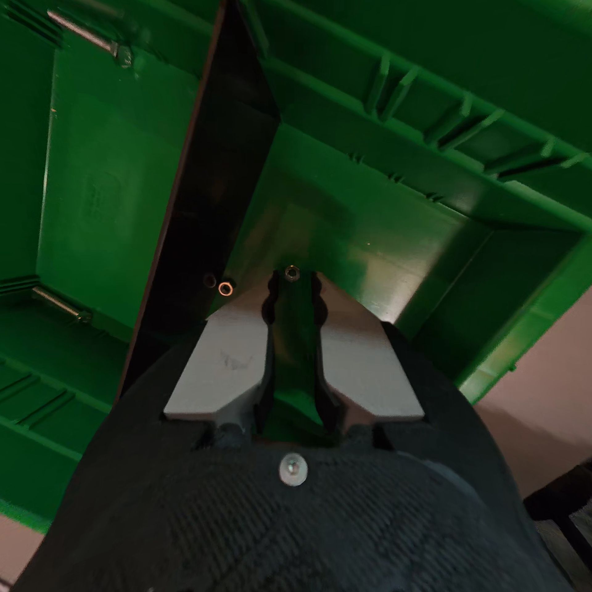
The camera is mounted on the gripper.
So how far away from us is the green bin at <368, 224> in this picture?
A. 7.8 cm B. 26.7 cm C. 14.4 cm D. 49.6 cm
C
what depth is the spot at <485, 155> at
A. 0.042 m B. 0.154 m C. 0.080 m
C
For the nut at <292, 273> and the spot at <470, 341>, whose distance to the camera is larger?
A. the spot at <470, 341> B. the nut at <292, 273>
B
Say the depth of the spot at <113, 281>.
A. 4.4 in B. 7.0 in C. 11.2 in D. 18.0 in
B
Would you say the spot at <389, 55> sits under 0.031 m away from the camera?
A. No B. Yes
A
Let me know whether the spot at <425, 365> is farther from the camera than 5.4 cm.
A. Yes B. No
A
